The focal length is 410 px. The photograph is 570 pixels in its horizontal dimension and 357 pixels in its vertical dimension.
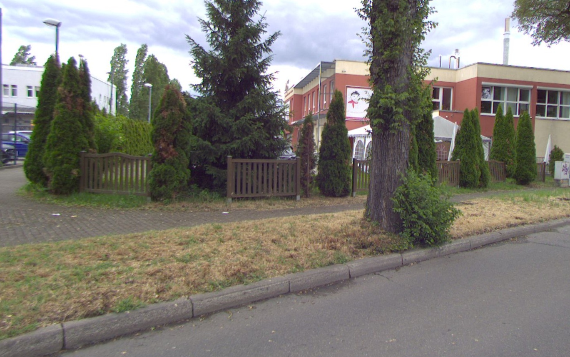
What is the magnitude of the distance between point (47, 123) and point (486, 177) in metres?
14.9

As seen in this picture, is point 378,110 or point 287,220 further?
point 287,220

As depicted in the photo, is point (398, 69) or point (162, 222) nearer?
point (398, 69)

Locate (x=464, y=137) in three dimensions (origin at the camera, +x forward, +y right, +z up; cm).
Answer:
(1562, 703, 154)

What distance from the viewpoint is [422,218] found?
635 centimetres

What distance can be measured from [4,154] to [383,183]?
55.7 ft

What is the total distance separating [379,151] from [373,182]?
495mm

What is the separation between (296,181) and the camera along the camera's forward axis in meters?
11.0

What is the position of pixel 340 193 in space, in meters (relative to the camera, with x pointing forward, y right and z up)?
(11.91, 1.62, -0.41)

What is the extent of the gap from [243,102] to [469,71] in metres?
20.7

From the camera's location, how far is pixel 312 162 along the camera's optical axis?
11.7 m

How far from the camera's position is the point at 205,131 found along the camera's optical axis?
11.5 m

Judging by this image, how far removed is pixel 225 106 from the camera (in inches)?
470

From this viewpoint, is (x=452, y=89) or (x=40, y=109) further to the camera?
(x=452, y=89)

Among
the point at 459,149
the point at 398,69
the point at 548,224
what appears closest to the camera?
the point at 398,69

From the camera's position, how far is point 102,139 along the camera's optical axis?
38.4 feet

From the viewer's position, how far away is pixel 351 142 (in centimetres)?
1182

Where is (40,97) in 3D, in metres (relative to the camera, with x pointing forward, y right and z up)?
(10.98, -6.19, 1.99)

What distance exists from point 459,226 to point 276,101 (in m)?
5.97

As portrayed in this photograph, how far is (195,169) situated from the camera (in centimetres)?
1191

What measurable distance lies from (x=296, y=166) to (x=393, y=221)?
4.82 metres

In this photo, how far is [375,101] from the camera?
6.43 m

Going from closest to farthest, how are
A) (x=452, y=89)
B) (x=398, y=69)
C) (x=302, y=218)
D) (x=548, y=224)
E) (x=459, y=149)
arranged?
(x=398, y=69) → (x=302, y=218) → (x=548, y=224) → (x=459, y=149) → (x=452, y=89)
